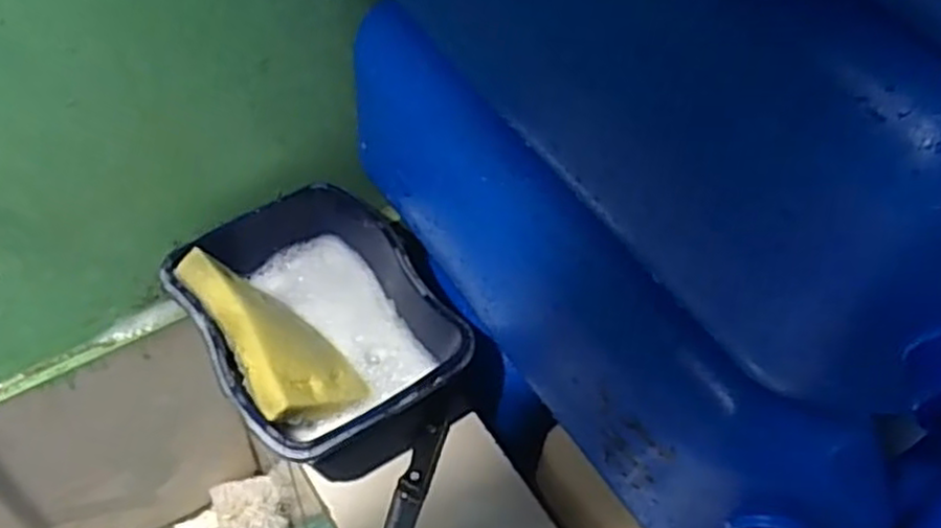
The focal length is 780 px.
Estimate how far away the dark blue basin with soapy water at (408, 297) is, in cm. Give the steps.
Edges: (243, 214), (404, 452)
Real size ≈ 21.7 cm
Size in the image = √((404 − 243)² + (452 − 214)²) = 287 px
Distance = focal length × real size ÷ size in the image = 780 × 21.7 ÷ 287 = 59.0 cm
